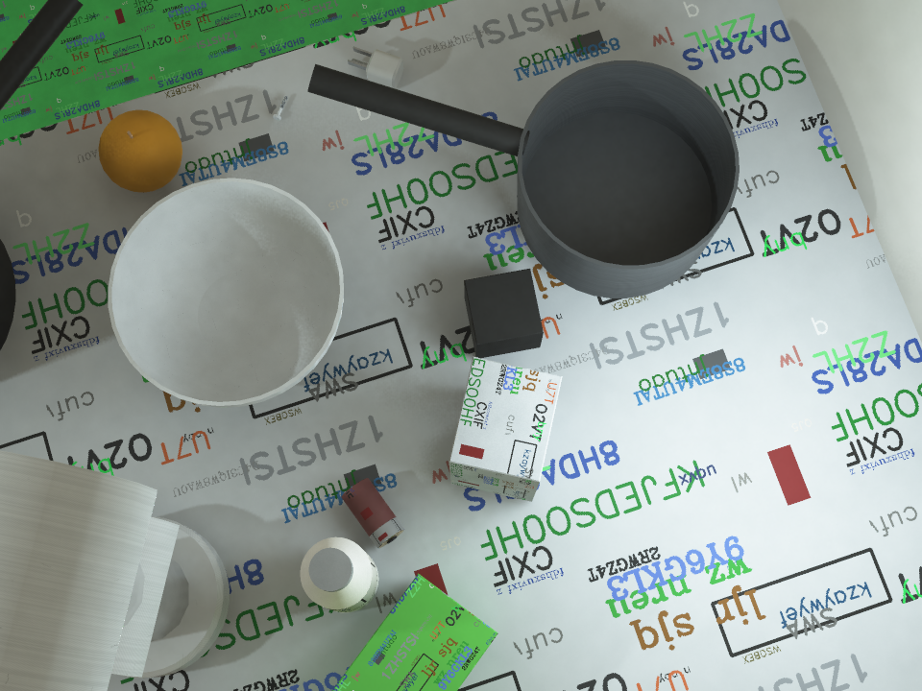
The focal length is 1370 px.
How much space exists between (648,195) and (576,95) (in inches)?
4.13

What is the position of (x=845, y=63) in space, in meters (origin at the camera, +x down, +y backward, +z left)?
(-0.223, -1.083, -0.304)

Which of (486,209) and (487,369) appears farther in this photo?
(486,209)

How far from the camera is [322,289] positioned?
1.097 meters

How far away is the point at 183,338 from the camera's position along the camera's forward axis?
1.108 meters

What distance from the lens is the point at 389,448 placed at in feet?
3.594

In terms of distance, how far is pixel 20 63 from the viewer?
1.030m

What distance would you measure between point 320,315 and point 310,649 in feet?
0.861

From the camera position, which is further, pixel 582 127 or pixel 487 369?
pixel 582 127

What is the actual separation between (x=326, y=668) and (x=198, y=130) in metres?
0.459

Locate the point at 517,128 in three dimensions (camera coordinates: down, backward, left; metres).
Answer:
(-0.168, -1.058, -0.043)

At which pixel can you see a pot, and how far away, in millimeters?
[596, 169], 1143 millimeters

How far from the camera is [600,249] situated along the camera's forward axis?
3.700ft

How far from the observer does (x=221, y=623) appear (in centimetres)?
105.0

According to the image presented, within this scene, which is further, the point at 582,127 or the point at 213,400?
the point at 582,127

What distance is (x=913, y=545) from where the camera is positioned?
107.6cm

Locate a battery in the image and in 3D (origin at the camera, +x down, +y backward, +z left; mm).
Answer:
[373,512], at (130, -1058, 68)

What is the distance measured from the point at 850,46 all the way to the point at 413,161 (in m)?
0.362

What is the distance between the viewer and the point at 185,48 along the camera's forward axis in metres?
1.961
